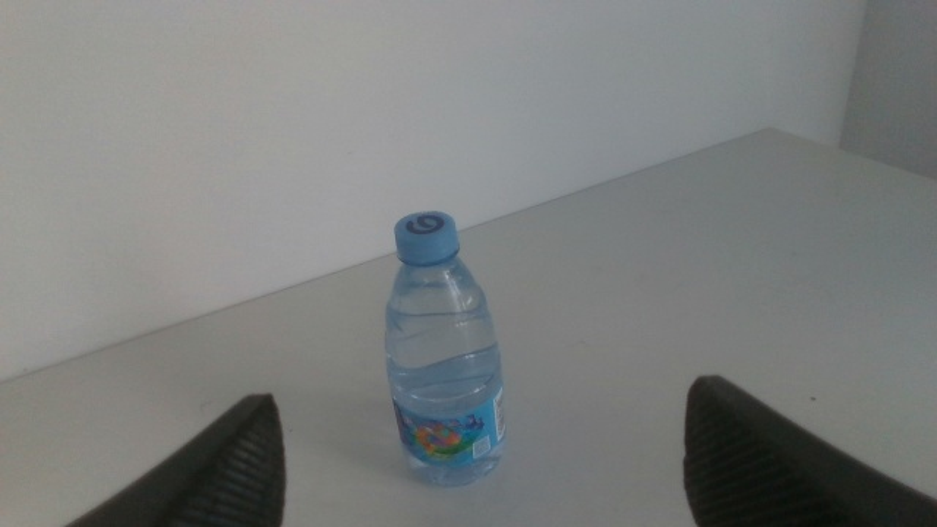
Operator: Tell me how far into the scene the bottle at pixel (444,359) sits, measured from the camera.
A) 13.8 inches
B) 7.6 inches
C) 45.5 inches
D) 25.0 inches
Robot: A)
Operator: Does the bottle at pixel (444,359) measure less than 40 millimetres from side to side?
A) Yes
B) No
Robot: B)
